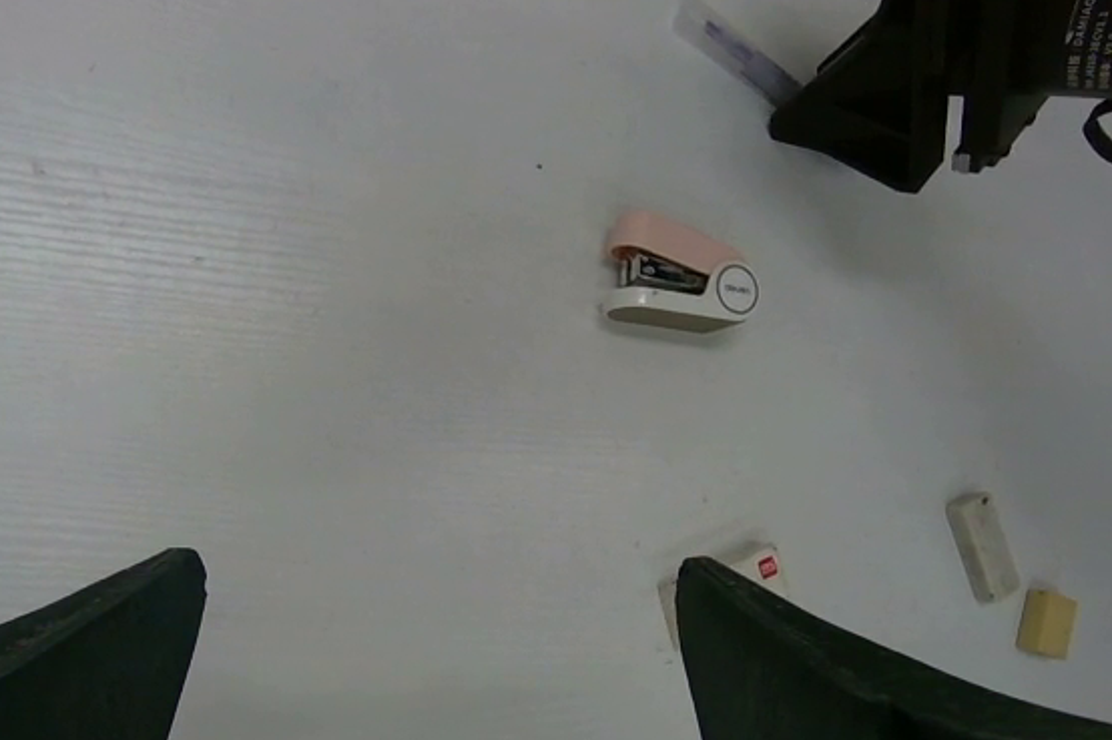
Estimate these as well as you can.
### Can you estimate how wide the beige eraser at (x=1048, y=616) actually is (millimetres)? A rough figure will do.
about 27mm

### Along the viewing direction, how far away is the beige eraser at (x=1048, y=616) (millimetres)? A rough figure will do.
about 404mm

